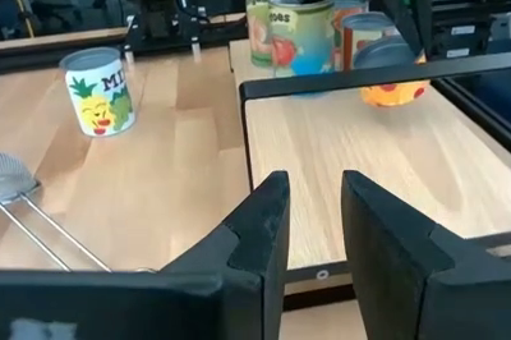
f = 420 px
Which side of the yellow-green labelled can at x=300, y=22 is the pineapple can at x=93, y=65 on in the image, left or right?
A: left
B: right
A: left
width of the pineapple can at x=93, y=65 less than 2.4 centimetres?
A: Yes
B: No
B: No
